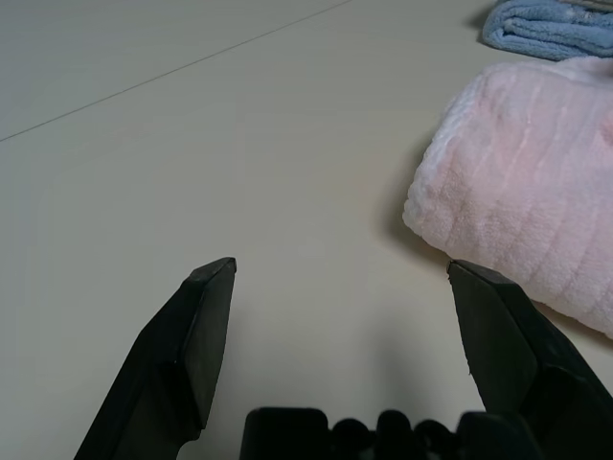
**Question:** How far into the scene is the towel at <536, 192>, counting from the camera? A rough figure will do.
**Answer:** Estimated at 166 mm.

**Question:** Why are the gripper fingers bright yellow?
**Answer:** They're black, not yellow.

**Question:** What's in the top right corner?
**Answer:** A folded blue towel.

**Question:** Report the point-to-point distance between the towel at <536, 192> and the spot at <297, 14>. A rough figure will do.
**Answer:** Roughly 392 mm in a straight line.

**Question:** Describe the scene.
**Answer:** A black gripper points at a pale, mostly bare surface with a thin line across the upper left. A fluffy pale pink towel lies on the right, with a folded blue towel behind it.

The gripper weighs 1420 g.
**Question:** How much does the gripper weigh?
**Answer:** The gripper weighs 1420 g.

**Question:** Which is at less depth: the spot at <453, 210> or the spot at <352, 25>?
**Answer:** the spot at <453, 210>

